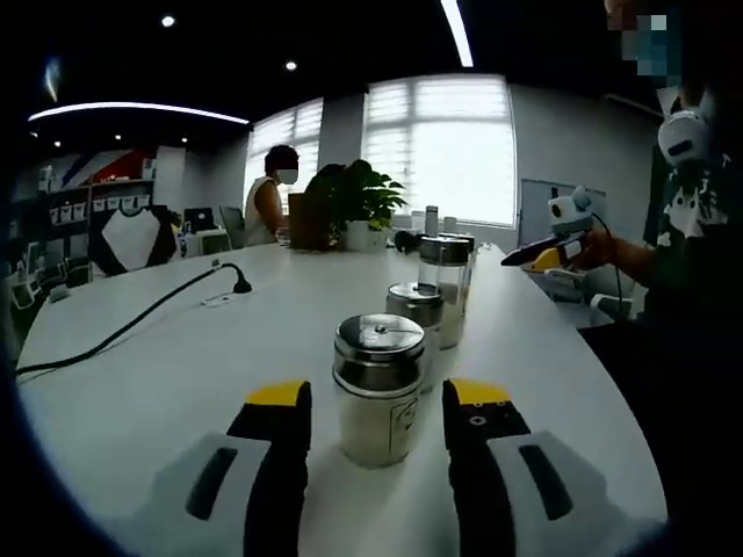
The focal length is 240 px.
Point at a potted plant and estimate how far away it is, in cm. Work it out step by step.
Position in the image: (362, 196)
Edges: (332, 238), (374, 170)
Apparent span = sqrt((374 - 332)**2 + (238 - 170)**2) = 80 px
Actual span ~ 33.2 cm
Depth = focal length * actual span / apparent span = 240 * 33.2 / 80 = 99.6 cm
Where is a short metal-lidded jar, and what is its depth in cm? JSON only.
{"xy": [377, 374], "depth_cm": 9.9}
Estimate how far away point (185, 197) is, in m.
3.433
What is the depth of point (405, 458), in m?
0.121
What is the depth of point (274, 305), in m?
0.368
